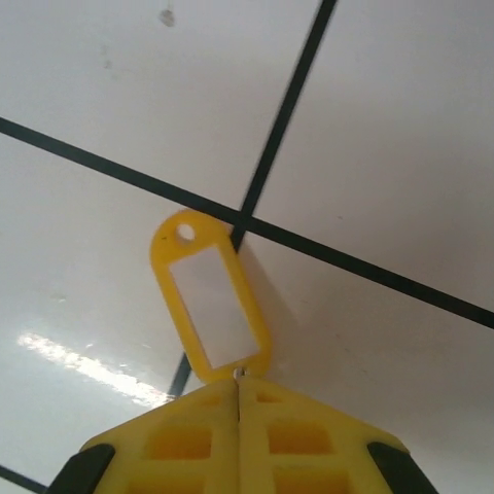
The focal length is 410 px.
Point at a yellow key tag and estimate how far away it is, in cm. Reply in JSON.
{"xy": [207, 293], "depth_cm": 11.0}
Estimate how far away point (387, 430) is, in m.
0.110
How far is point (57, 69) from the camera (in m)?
0.109
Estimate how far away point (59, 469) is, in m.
0.123
